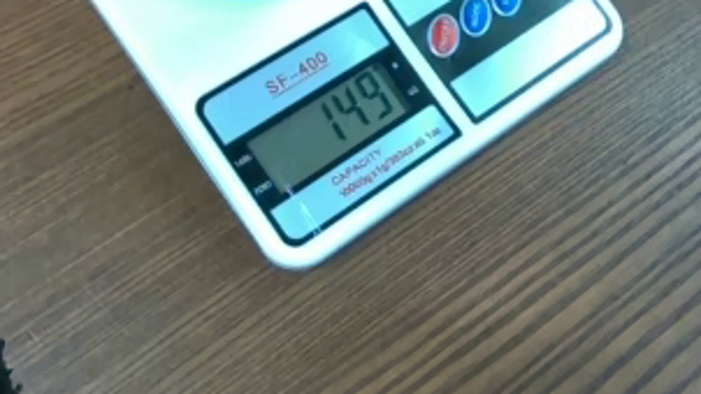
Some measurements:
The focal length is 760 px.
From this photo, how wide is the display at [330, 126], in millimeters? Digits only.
19
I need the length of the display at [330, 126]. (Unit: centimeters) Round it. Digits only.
5
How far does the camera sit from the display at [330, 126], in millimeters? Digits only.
240
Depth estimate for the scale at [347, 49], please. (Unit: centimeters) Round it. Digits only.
25
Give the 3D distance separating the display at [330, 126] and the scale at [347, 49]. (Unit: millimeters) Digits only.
27
